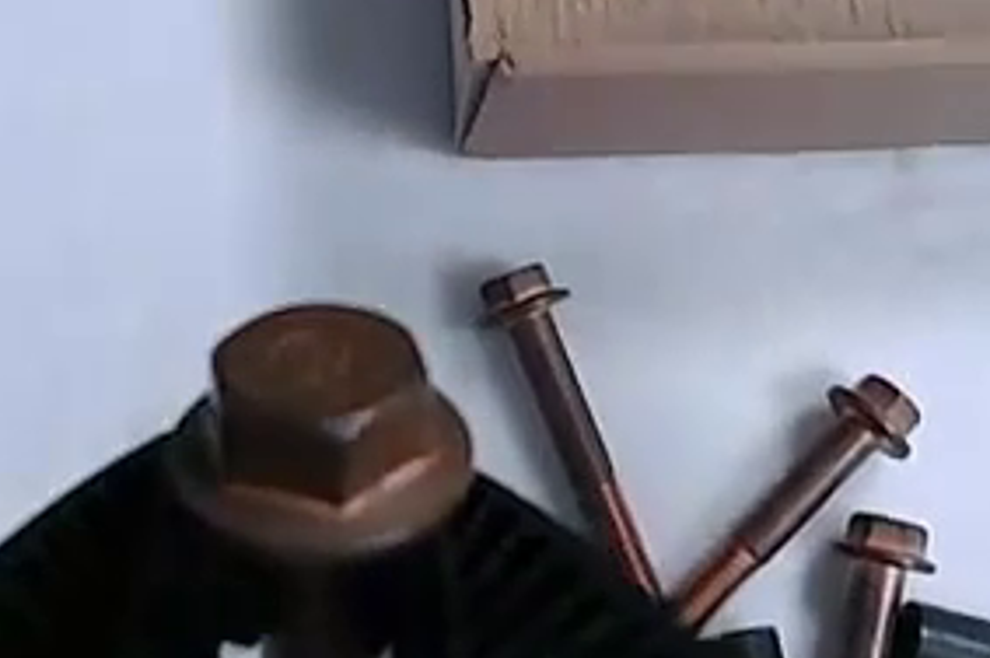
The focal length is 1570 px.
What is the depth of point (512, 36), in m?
0.358
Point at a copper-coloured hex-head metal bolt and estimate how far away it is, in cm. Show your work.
Position in the image: (879, 414)
Edge pixels: (711, 555), (903, 393)
Apparent size = sqrt((903 - 711)**2 + (555 - 393)**2) = 251 px
Physical size ~ 5.2 cm
Distance from the camera = focal length * physical size / apparent size = 1570 * 5.2 / 251 = 32.5 cm
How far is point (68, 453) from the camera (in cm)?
33.3
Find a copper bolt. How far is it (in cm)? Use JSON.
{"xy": [886, 547], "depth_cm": 32.0}
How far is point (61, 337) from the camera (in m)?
0.339
